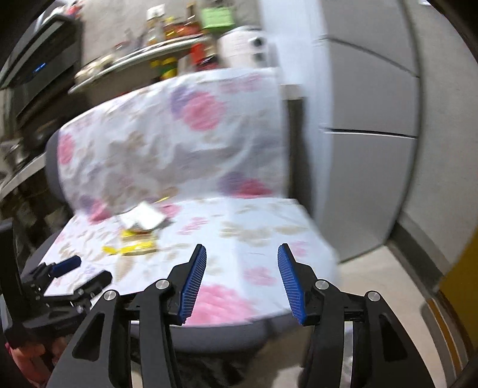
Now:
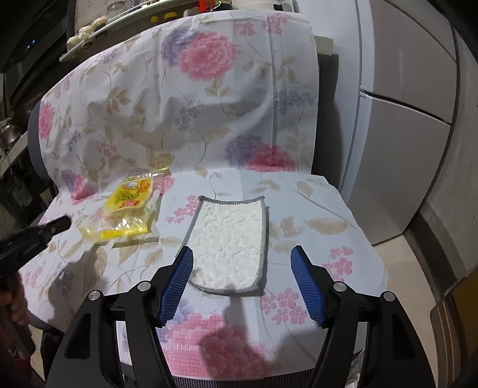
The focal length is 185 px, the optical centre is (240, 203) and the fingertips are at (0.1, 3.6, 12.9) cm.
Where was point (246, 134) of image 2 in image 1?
[232, 172]
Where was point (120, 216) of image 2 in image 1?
[138, 234]
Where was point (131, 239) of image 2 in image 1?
[147, 251]
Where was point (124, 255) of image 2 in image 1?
[141, 264]
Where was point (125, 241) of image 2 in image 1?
[141, 253]
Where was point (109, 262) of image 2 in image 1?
[126, 270]
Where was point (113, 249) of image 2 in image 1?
[130, 259]
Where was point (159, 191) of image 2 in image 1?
[168, 215]
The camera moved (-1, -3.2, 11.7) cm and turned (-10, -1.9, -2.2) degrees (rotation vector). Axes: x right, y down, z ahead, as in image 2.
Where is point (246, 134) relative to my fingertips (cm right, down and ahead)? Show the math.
In image 1: (232, 172)
Lens distortion: small
Without the rotation = (232, 172) rotated by (10, 1.9, 2.2) degrees = (240, 137)
Shift in x = 240 - 246 = -6 px, too small to triangulate
Estimated depth ≈ 33.7 cm
Right of the camera ≈ 1.0 cm
Down from the camera ≈ -13.2 cm
Offset = (right, down, depth) - fingertips = (1.0, -13.2, 33.7) - (0.1, 3.6, 12.9) = (0.9, -16.8, 20.8) cm
Between the fingers? no
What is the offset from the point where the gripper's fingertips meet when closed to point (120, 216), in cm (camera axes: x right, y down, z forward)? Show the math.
In image 1: (138, 234)
Lens distortion: too large to triangulate
Estimated depth ≈ 25.0 cm
Right of the camera ≈ -19.3 cm
Down from the camera ≈ 2.1 cm
Offset = (right, down, depth) - fingertips = (-19.3, 2.1, 25.0) - (0.1, 3.6, 12.9) = (-19.4, -1.5, 12.1) cm
Between the fingers? no
